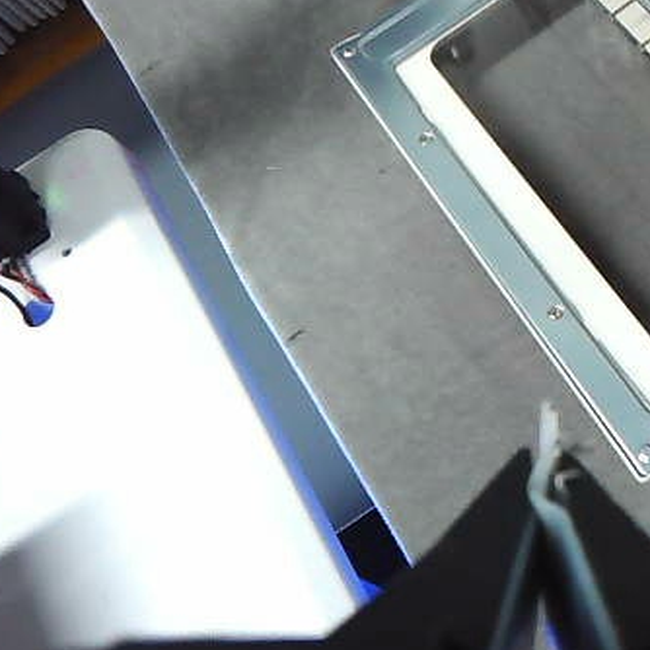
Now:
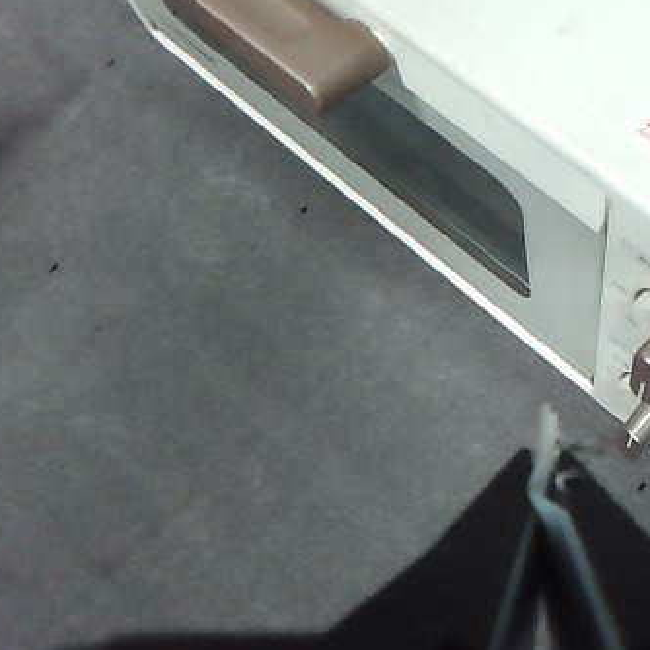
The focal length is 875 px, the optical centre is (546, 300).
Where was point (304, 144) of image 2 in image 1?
out of view
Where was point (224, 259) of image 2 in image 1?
[600, 111]
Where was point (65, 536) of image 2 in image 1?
[448, 320]
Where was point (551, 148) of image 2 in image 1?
out of view
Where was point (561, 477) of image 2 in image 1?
on the gripper
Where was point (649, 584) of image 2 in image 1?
on the gripper
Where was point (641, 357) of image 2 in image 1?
out of view
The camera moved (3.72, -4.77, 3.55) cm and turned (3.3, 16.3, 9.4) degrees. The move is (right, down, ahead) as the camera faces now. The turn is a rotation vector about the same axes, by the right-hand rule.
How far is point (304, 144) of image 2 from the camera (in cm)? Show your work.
In image 1: out of view, so can't triangulate
Estimated depth ~ 41.1 cm
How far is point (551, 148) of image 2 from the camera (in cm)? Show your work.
In image 1: out of view, so can't triangulate
Estimated depth ~ 22.6 cm
